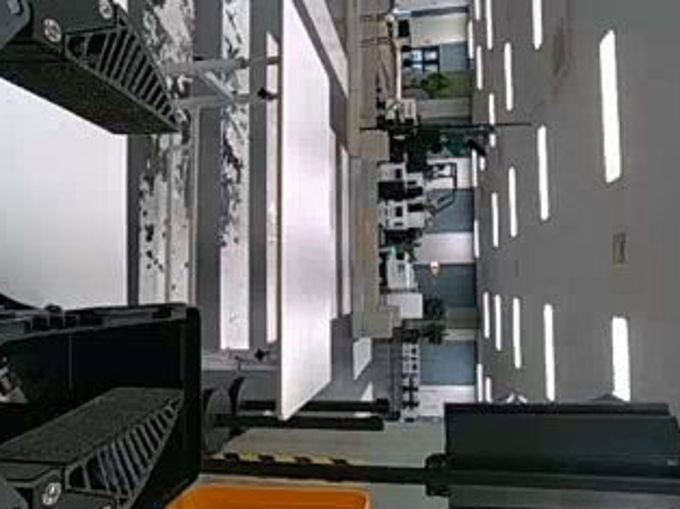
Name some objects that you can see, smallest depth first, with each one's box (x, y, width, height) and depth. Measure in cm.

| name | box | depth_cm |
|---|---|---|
| white table | [277, 0, 59, 418] | 149.3 |
| green potted plant | [420, 71, 33, 29] | 1013.8 |
| green potted plant | [422, 297, 24, 24] | 1076.2 |
| green potted plant | [420, 323, 26, 21] | 1082.7 |

